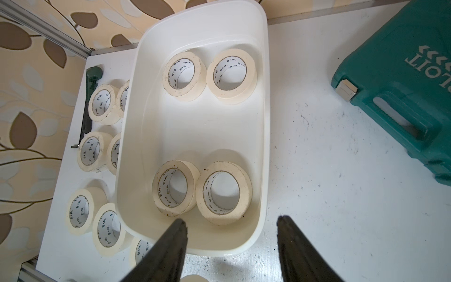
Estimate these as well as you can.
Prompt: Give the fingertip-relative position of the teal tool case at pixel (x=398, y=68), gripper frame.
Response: 27 cm right, then 7 cm up, then 21 cm forward

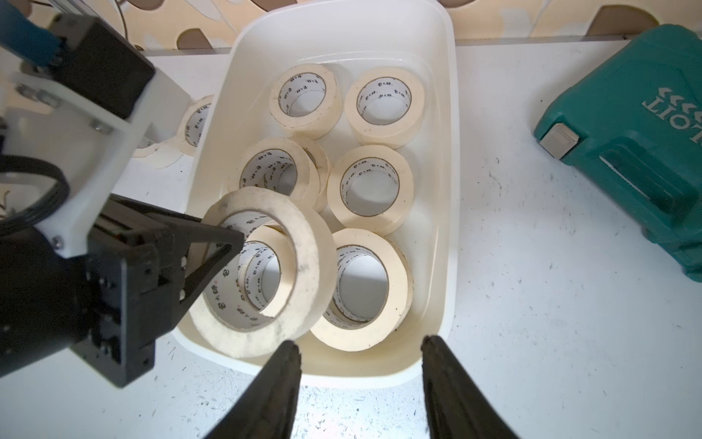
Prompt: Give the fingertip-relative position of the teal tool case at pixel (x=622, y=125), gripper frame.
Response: 31 cm right, then 5 cm up, then 24 cm forward

